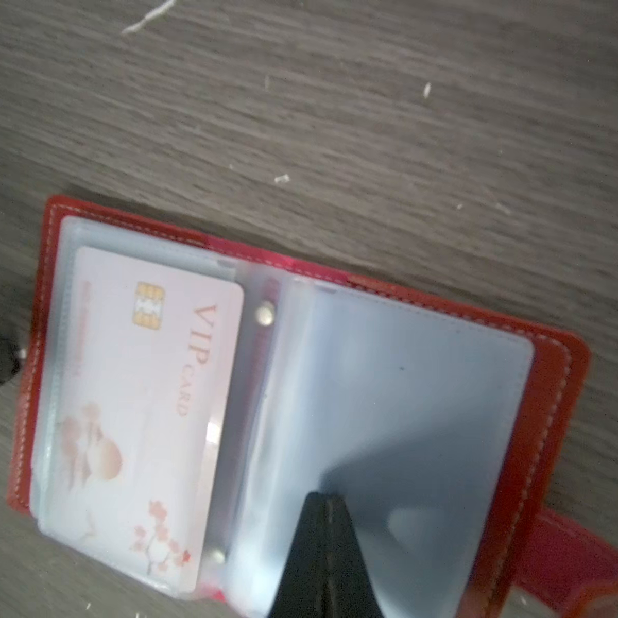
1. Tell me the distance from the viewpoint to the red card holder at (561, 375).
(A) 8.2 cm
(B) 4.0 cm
A
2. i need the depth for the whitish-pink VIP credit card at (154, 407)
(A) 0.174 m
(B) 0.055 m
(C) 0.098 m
C
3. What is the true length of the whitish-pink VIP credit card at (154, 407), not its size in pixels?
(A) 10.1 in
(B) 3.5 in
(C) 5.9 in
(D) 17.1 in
B
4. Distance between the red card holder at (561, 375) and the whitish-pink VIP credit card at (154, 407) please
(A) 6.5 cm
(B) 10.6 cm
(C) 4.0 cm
B
